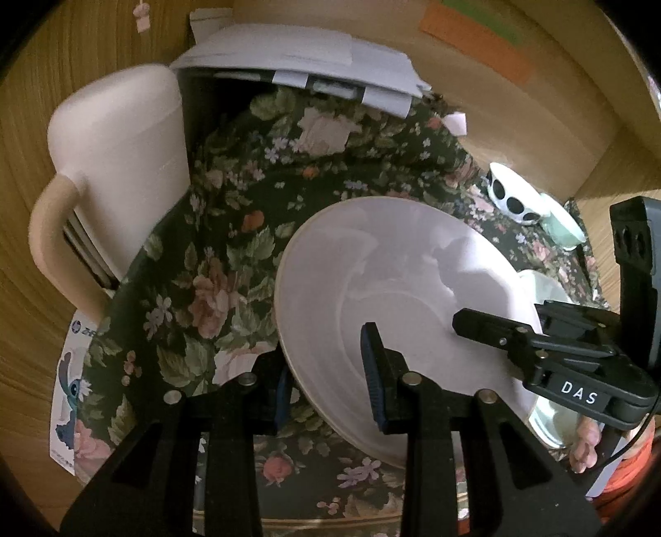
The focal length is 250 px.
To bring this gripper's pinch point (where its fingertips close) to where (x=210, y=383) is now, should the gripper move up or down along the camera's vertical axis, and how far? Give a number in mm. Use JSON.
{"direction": "down", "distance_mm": 41}

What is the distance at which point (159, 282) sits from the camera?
0.12 meters

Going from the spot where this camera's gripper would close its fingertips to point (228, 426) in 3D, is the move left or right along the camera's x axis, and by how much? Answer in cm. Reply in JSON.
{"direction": "left", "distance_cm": 2.7}

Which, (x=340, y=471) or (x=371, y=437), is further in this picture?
(x=340, y=471)

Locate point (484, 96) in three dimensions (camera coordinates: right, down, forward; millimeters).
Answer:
(251, -278, 288)

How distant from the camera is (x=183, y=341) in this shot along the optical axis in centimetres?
14.3

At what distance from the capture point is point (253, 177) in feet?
0.78

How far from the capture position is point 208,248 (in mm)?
174

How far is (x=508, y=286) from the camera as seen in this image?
0.14m

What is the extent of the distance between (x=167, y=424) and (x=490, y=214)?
0.41 metres

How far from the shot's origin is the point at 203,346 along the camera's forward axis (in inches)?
6.04

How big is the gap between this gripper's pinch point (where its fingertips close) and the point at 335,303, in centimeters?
1.6

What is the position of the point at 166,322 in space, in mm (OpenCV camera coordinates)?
(-99, 33, 127)

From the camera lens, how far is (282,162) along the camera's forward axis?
0.786ft

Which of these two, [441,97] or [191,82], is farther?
[441,97]

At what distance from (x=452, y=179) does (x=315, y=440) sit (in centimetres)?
37.8

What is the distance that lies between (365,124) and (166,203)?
0.19 meters

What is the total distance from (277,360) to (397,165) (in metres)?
0.29

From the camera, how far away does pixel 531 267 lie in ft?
0.92

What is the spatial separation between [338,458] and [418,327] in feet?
0.32

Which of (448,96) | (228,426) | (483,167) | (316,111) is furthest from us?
(483,167)

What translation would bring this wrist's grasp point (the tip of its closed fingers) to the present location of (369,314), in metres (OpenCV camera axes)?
(0.023, -0.006, 0.019)

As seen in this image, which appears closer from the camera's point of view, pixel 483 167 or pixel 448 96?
pixel 448 96

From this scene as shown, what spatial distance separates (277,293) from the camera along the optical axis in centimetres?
10.0

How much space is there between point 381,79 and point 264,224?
0.507 feet

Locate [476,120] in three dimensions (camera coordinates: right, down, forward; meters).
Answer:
(0.247, -0.248, 0.326)

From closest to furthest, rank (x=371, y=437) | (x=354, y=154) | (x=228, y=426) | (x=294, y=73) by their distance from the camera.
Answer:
(x=228, y=426) < (x=371, y=437) < (x=294, y=73) < (x=354, y=154)
